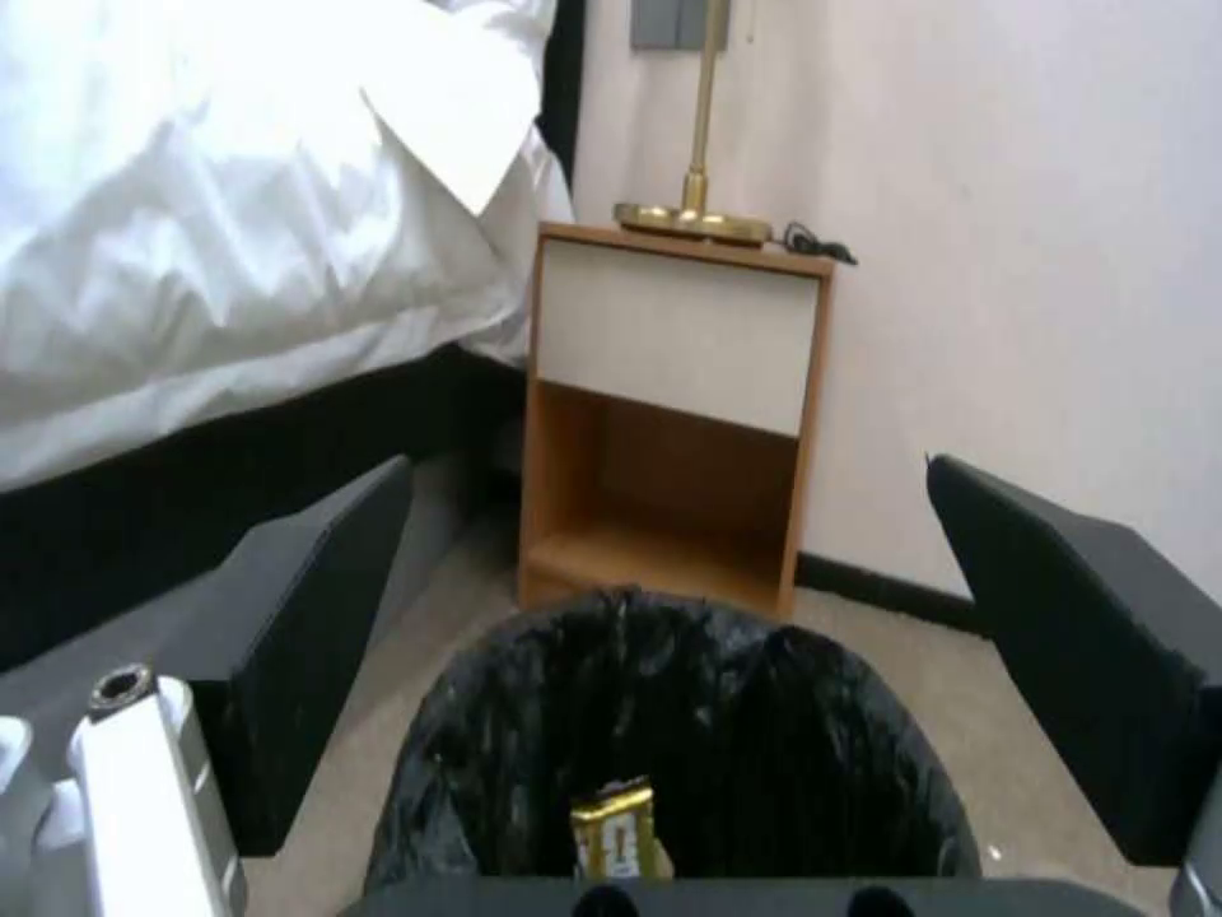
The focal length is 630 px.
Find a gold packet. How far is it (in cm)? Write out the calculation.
Pixel: (616, 828)
Opposite edges: (573, 836), (654, 828)
Apparent size = sqrt((654 - 573)^2 + (836 - 828)^2) = 81 px
Real size: about 4.8 cm
Depth = focal length * real size / apparent size = 630 * 4.8 / 81 = 37.3 cm
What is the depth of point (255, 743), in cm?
8.3
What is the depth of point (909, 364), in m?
1.020
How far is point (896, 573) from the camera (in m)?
1.082
